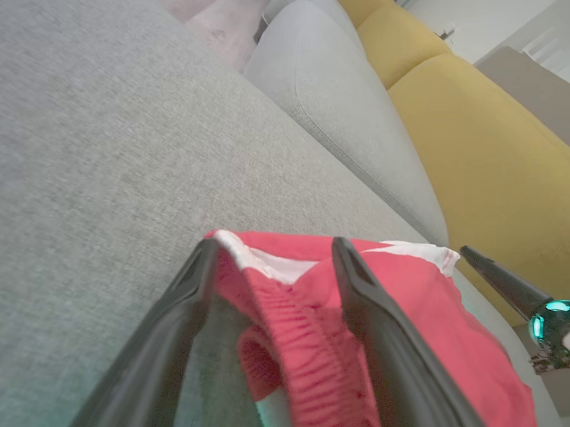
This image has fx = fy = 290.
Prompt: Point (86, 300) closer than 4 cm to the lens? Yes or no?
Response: no

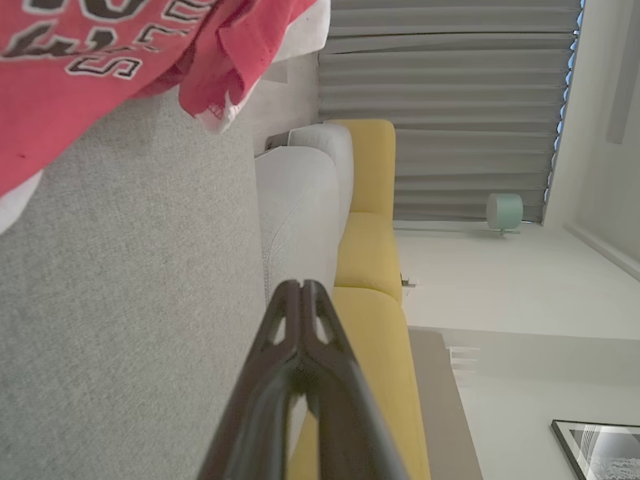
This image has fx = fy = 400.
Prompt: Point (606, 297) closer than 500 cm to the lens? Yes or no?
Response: yes

